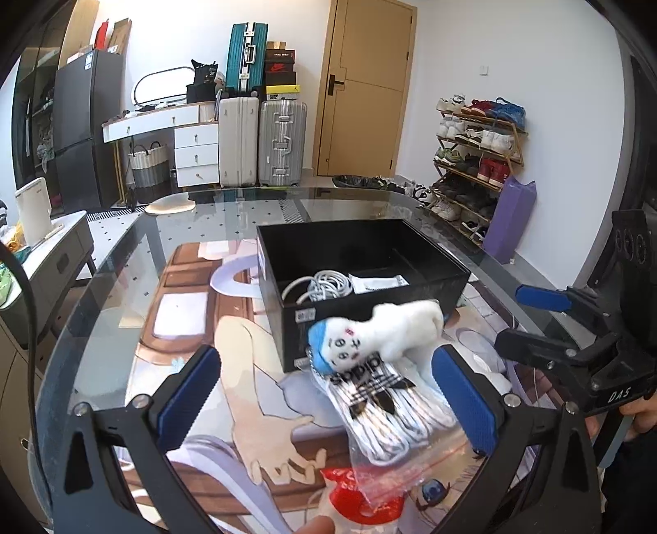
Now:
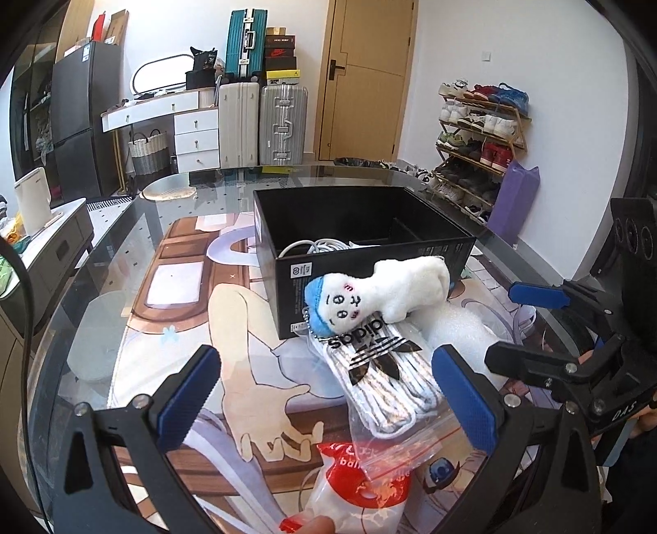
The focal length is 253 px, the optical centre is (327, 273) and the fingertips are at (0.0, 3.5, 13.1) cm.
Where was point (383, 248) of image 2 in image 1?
[381, 292]
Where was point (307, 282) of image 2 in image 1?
[311, 325]
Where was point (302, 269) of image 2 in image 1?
[306, 314]
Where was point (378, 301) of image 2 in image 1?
[376, 343]
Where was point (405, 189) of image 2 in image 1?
[403, 222]
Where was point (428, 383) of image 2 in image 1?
[420, 417]
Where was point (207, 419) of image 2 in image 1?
[218, 446]
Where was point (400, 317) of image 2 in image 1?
[397, 356]
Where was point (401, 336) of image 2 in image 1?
[397, 374]
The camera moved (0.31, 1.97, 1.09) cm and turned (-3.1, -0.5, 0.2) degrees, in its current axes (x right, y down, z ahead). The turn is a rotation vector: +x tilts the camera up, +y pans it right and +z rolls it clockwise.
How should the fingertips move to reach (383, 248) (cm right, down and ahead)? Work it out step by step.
Match in image 1: (381, 292)
Lens distortion: small
Without the rotation = (381, 292) rotated by (3.1, 0.5, -0.2) degrees = (383, 278)
Shift in y = 278 − 248 = 30 px
Pixels from centre = 278 − 273 = 5 px
Depth = (focal length × move down − pixels from centre × move ahead) ÷ shift = (253 × 1.97 − 5 × 1.09) ÷ 30 = (498.41 − 5.45) ÷ 30 = 492.96 ÷ 30 = 16.4 cm
Right of the camera = (x − centre x) × depth ÷ focal length = (383 − 327) × 16.4 ÷ 253 = 3.6 cm
Down from the camera = (y − centre y) × depth ÷ focal length = (248 − 273) × 16.4 ÷ 253 = -1.6 cm
Offset = (right, down, depth) − fingertips = (3.6, -1.6, 16.4) − (0.0, 3.5, 13.1) = (3.6, -5.1, 3.3) cm
Is that point where the fingertips would close? no
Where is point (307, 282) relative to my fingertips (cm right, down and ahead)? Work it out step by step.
Match in image 1: (311, 325)
Lens distortion: small
Without the rotation = (311, 325) rotated by (3.1, 0.5, -0.2) degrees = (314, 311)
Shift in y = 311 − 282 = 29 px
Pixels from centre = 311 − 273 = 38 px
Depth = (focal length × move down − pixels from centre × move ahead) ÷ shift = (253 × 1.97 − 38 × 1.09) ÷ 29 = (498.41 − 41.42) ÷ 29 = 456.99 ÷ 29 = 15.8 cm
Right of the camera = (x − centre x) × depth ÷ focal length = (307 − 327) × 15.8 ÷ 253 = -1.2 cm
Down from the camera = (y − centre y) × depth ÷ focal length = (282 − 273) × 15.8 ÷ 253 = 0.6 cm
Offset = (right, down, depth) − fingertips = (-1.2, 0.6, 15.8) − (0.0, 3.5, 13.1) = (-1.2, -2.9, 2.7) cm
Is that point where the fingertips would close? no
